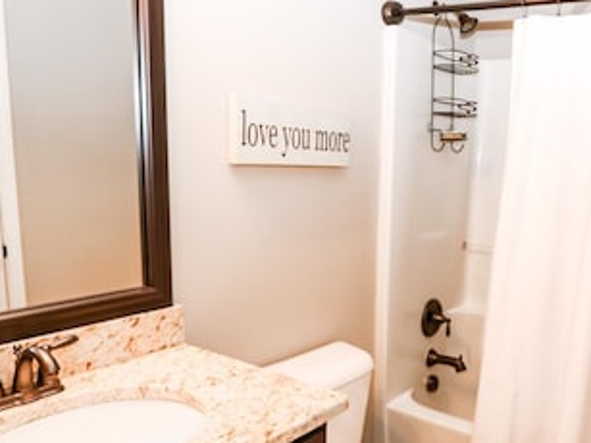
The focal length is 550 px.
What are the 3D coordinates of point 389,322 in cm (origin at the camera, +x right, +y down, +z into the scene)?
(38, 40, 213)

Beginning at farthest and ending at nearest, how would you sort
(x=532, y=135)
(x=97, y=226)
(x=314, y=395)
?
(x=532, y=135)
(x=97, y=226)
(x=314, y=395)

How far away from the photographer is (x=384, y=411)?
6.99ft

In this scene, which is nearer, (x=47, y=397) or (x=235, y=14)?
(x=47, y=397)

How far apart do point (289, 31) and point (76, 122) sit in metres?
0.68

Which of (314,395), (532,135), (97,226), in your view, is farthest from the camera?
(532,135)

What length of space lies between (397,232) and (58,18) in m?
1.27

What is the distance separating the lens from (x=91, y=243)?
4.51ft

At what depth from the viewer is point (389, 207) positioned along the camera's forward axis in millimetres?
2066

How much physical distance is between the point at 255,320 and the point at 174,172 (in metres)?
0.51

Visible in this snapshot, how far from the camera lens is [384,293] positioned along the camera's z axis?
2120 mm

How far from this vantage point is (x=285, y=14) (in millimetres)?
1694

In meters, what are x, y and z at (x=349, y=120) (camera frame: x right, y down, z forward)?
(0.20, -0.35, 1.92)

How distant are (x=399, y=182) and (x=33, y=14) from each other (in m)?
1.24

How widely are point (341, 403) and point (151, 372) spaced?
1.48ft

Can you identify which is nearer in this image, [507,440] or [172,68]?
[172,68]

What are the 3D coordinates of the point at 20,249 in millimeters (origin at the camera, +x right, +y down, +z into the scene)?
(-541, 63, 1273)

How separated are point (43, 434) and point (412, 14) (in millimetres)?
1704

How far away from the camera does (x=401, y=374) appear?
2.23 meters

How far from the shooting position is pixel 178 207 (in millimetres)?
1503

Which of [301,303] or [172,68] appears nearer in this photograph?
[172,68]

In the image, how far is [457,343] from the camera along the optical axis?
2.48m

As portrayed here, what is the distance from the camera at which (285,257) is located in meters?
1.78
